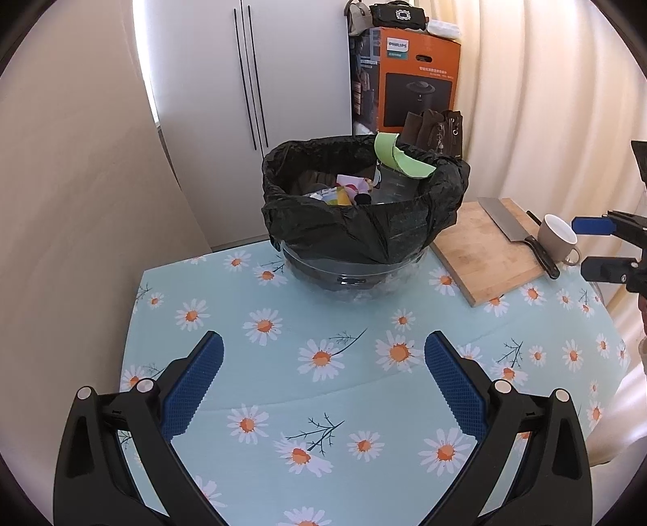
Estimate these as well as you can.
Depth-wise, of point [213, 350] and point [451, 306], the nearer is point [213, 350].
For point [321, 167] versus point [462, 74], the deeper object is point [462, 74].
Looking through the camera, point [294, 87] is about 1008 mm away.
From the viewpoint of this photo, point [428, 327] is 337 mm away.
